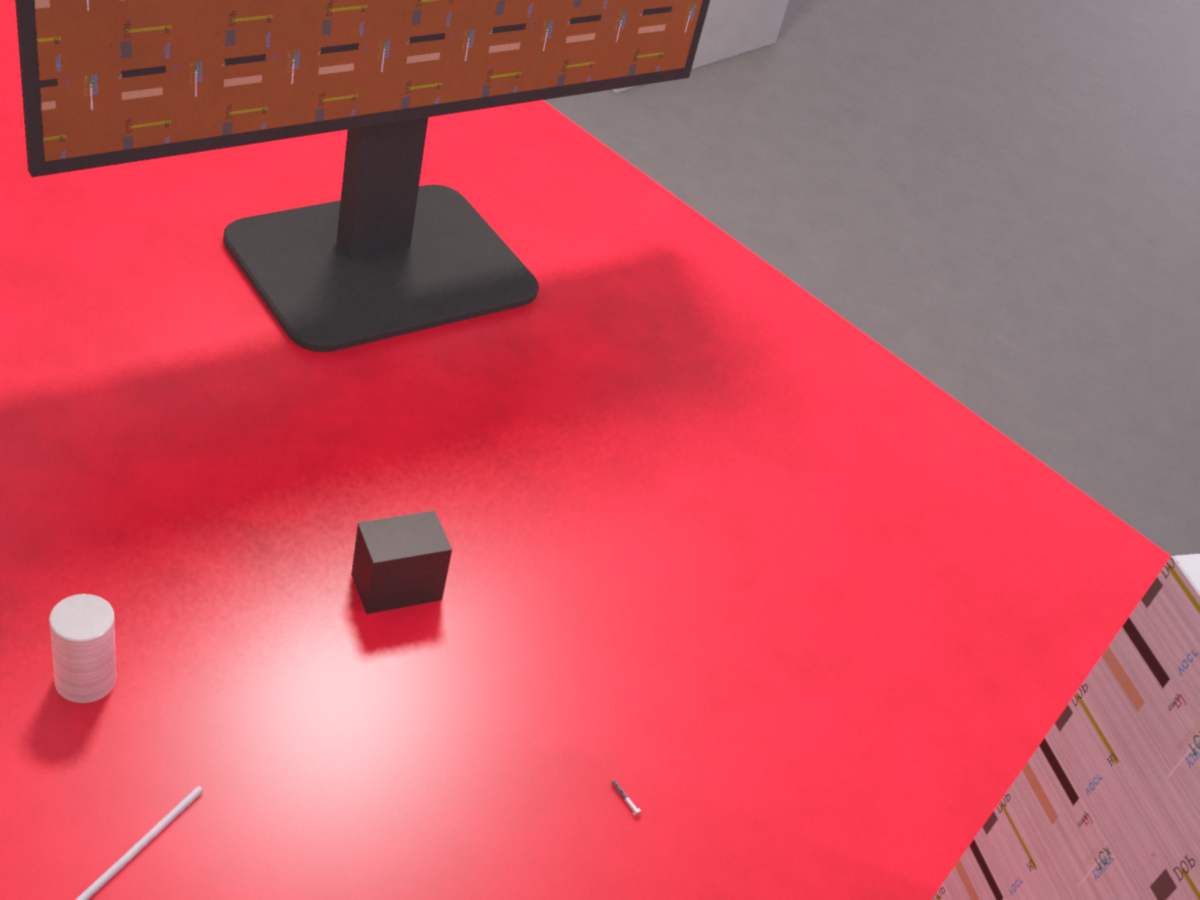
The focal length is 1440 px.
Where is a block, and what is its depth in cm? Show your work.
Position in the image: (400, 561)
Endpoints: (352, 569), (451, 553)
Size in pixels = sqrt((451 - 352)**2 + (569 - 553)**2) = 100 px
Physical size ~ 6.6 cm
Depth = focal length * physical size / size in pixels = 1440 * 6.6 / 100 = 95.0 cm
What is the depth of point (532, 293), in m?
1.177
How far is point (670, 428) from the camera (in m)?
1.104
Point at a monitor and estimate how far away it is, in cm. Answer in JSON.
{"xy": [327, 82], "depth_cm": 102.0}
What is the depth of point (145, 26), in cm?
91.3
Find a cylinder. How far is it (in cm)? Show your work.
Position in the image: (83, 648)
Endpoints: (81, 594), (85, 702)
Size in pixels = sqrt((85 - 81)**2 + (702 - 594)**2) = 108 px
Physical size ~ 6.4 cm
Depth = focal length * physical size / size in pixels = 1440 * 6.4 / 108 = 85.3 cm
